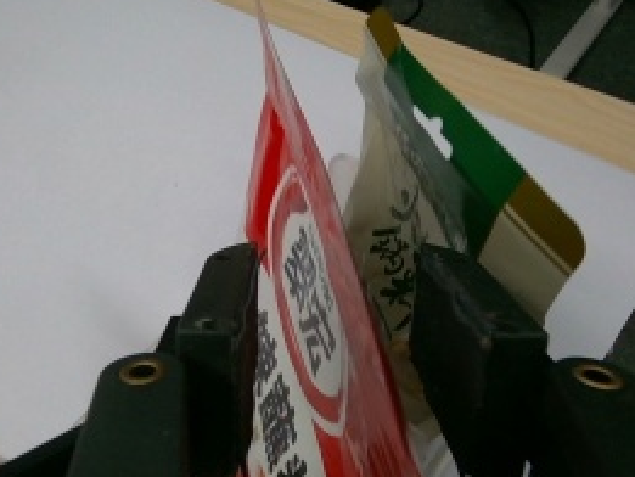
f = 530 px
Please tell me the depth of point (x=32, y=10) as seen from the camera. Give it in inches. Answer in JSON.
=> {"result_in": 21.6}
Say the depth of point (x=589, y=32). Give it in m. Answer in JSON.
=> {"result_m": 1.485}
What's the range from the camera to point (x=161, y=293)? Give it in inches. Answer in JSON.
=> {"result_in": 13.4}
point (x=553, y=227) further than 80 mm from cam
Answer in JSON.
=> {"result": true}
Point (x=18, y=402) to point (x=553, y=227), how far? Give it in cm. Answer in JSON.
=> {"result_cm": 30.4}
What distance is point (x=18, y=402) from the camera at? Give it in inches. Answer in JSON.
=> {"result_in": 11.9}
